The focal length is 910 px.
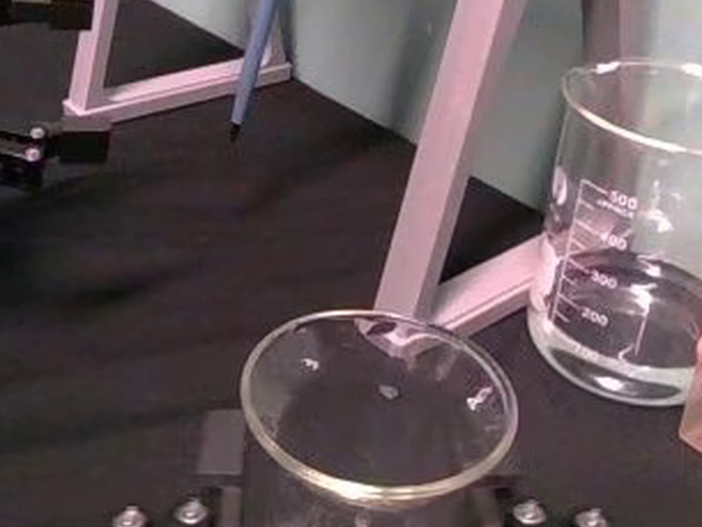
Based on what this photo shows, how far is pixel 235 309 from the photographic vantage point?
408 mm

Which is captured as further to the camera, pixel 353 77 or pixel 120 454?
pixel 353 77

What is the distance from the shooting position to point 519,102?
1.611 feet

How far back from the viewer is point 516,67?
0.483 m

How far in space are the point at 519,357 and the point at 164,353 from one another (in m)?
0.150

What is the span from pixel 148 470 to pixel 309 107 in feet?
1.084

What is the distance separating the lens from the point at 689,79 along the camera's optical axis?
380mm

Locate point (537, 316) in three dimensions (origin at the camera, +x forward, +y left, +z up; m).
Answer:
(0.394, -0.079, -0.022)

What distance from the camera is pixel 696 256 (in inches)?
13.38

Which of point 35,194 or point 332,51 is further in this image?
point 332,51

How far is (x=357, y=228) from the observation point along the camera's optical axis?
1.553 feet

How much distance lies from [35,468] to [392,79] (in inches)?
13.27

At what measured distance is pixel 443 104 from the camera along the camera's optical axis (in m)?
0.343

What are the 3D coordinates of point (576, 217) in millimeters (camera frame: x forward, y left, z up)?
(352, -86, 18)

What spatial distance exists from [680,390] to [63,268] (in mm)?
274

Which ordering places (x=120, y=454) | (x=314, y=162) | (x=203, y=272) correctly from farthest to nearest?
(x=314, y=162) > (x=203, y=272) > (x=120, y=454)

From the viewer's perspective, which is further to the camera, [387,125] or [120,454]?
[387,125]

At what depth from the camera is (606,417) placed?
370mm

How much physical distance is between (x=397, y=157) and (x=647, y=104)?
18.7cm

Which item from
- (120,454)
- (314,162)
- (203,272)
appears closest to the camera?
(120,454)

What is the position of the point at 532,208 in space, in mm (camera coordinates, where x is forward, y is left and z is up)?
(504, -100, 31)

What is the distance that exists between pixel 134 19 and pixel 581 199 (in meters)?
0.493

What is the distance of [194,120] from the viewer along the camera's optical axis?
0.569 meters
